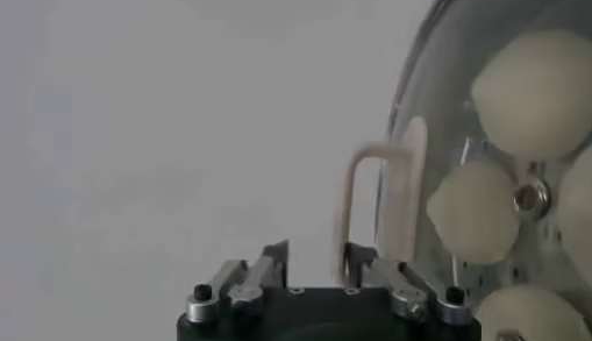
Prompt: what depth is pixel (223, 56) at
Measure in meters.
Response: Roughly 0.491 meters.

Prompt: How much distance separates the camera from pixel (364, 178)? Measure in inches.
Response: Roughly 19.9 inches.

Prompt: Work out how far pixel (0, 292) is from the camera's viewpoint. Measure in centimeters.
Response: Roughly 53.6 centimeters.

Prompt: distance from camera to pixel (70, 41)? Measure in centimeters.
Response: Roughly 51.1 centimeters.

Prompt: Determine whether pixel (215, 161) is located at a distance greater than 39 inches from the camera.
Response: Nope.

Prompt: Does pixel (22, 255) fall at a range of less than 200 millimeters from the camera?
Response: Nope.

